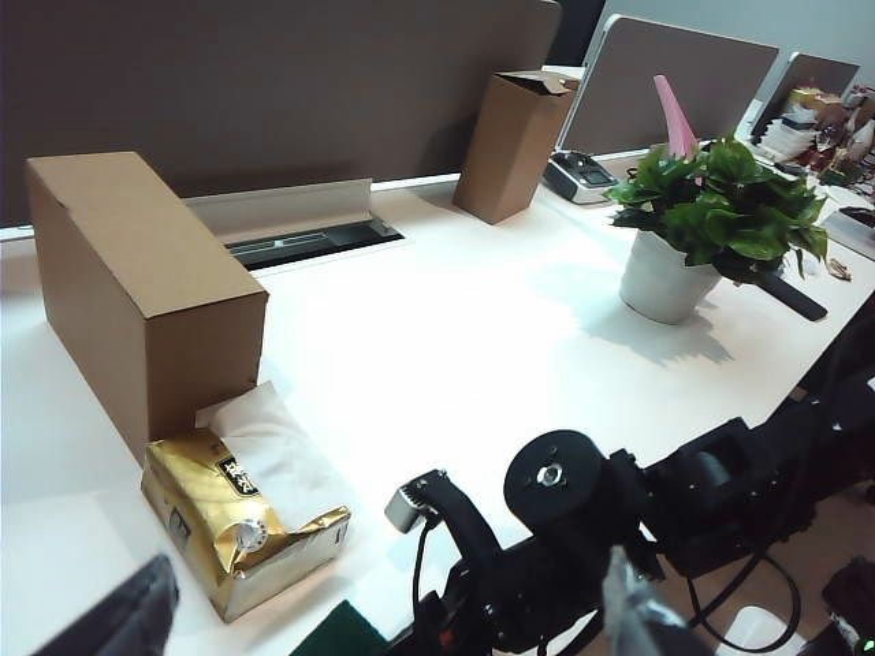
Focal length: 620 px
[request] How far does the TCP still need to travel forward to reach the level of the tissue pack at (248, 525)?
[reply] Looks like 24.9 cm.
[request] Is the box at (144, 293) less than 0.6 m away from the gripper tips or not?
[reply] yes
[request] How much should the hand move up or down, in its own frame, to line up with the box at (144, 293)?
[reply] For the arm to point straight at the box at (144, 293), its up/down shift in gripper coordinates is 10.7 cm down.
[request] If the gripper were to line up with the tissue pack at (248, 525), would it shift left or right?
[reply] Left, I think.
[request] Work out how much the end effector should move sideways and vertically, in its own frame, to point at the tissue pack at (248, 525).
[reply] Move the gripper 13.4 cm left and 25.2 cm down.
